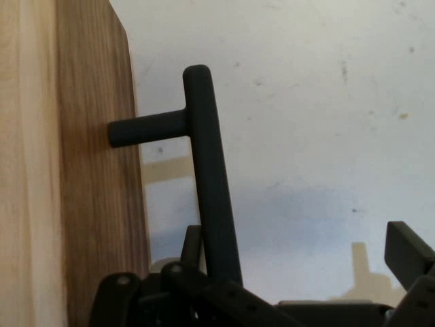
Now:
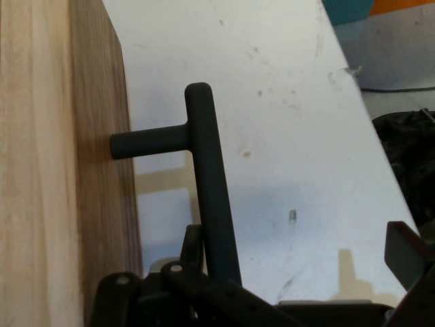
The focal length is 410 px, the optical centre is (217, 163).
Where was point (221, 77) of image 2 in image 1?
[362, 33]
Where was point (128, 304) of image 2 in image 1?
on the gripper
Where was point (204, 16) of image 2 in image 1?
out of view
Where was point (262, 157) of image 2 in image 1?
[418, 117]
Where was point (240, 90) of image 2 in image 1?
[385, 46]
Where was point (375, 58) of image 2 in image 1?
out of view
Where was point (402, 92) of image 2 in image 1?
out of view
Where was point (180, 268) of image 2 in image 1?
on the gripper
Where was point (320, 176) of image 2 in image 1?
out of view
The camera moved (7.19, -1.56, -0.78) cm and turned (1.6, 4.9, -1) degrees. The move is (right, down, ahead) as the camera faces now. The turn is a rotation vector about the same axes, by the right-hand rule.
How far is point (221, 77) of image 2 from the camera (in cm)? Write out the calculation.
Match in image 1: (362, 33)
Lens distortion: small
With the camera's turn undone = (362, 33) rotated by (-1.6, -4.9, 1) degrees = (325, 51)
Parallax in x = 325 - 221 = 104 px
Pixels from centre = 325 - 217 = 108 px
Depth = (focal length · move right - pixels from centre · move ahead) / parallax = (410 · 7.19 - 108 · (-0.78)) / 104 = (2947.9 - (-84.24)) / 104 = 3032.14 / 104 = 29.2 cm
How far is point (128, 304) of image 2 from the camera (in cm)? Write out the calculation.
Match in image 1: it moves with the camera, so can't triangulate
Estimated depth ≈ 11.2 cm
